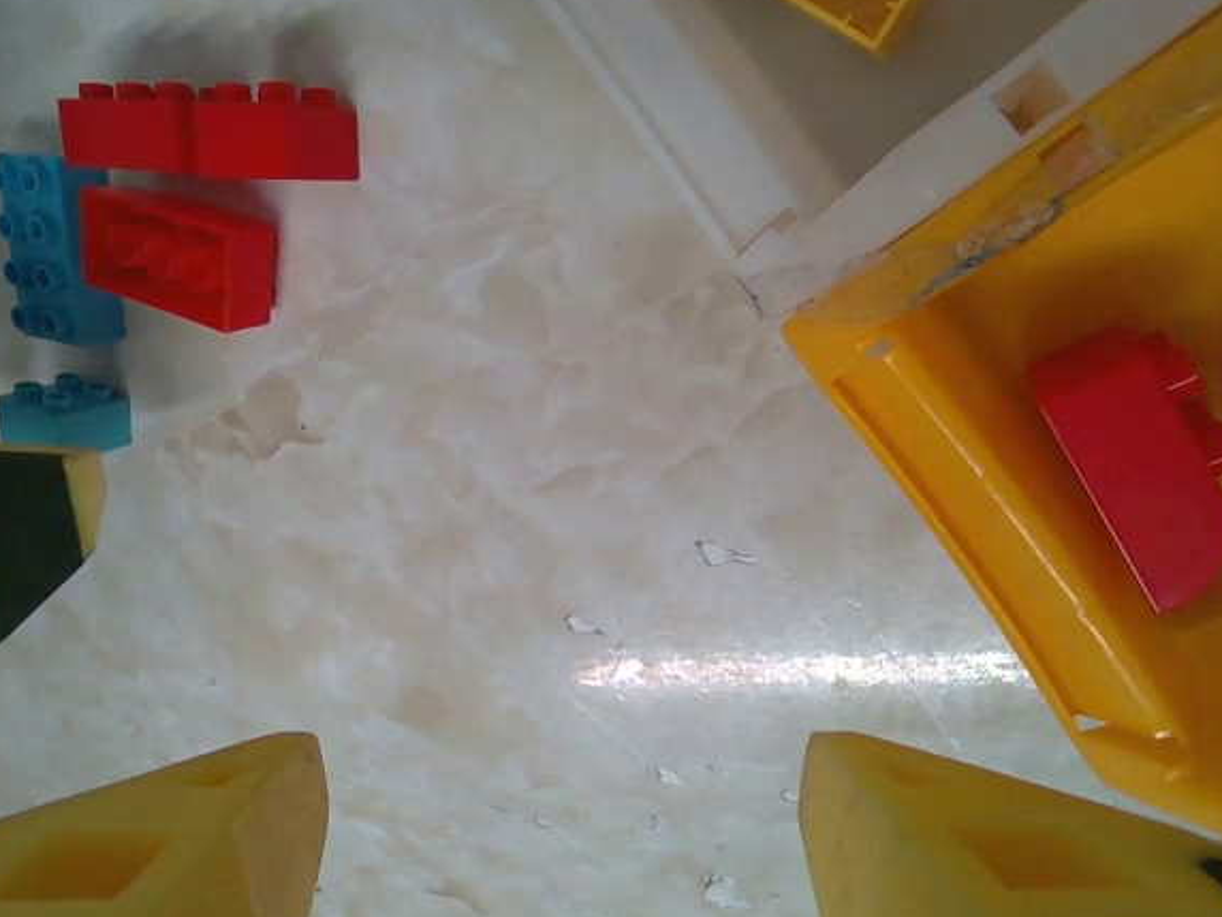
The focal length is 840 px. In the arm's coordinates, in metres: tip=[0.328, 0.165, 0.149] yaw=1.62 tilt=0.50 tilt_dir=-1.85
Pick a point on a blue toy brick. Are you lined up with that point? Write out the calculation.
Blue toy brick: pixel (60, 308)
Where the gripper would land: (811, 451)
Gap right in the image ≈ -0.253 m
Gap up in the image ≈ 0.026 m
Image right, in the arm's axes = (cos(yaw), sin(yaw)) = (cos(1.62), sin(1.62)) = (-0.049, 0.999)
Image up, in the arm's axes = (-sin(yaw), cos(yaw)) = (-0.999, -0.049)
Move = gap right × image right + gap up × image up = -0.253 × (-0.049, 0.999) + 0.026 × (-0.999, -0.049) = (-0.014, -0.254) m
Goal = tip + move = (0.328, 0.165) + (-0.014, -0.254) = (0.314, -0.089) m
Length of the move = √((-0.014)² + (-0.254)²) = 0.254 m
Lined up (within 0.02 m)? 0.254 ≥ 0.02, so no
